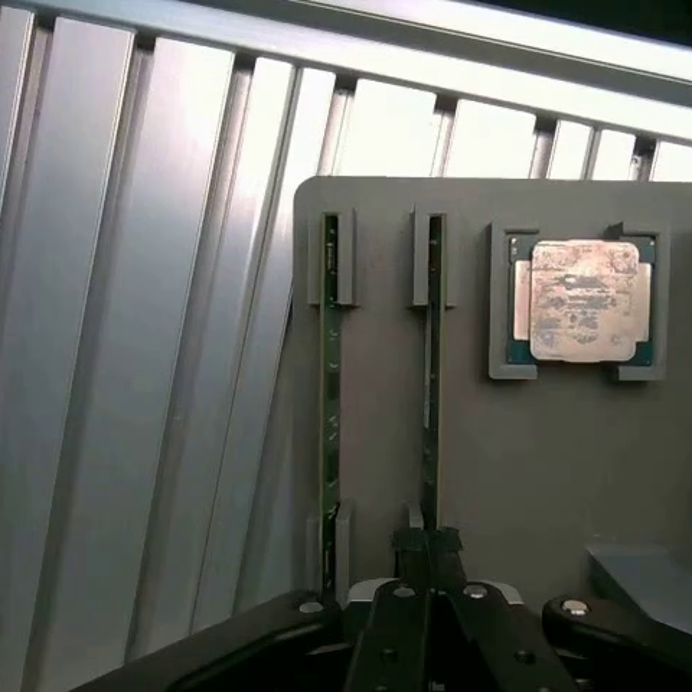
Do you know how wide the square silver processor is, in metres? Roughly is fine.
Something like 0.04m.
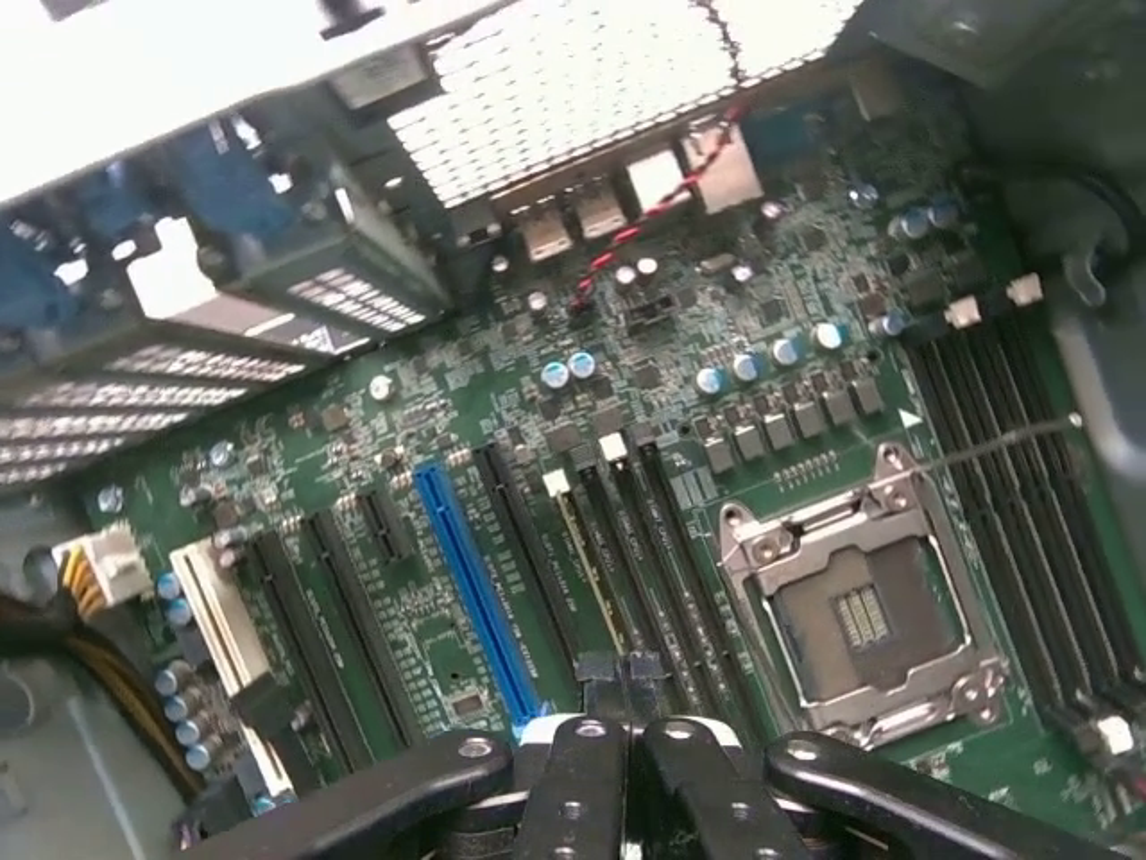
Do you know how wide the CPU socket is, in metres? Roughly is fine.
Something like 0.08m.
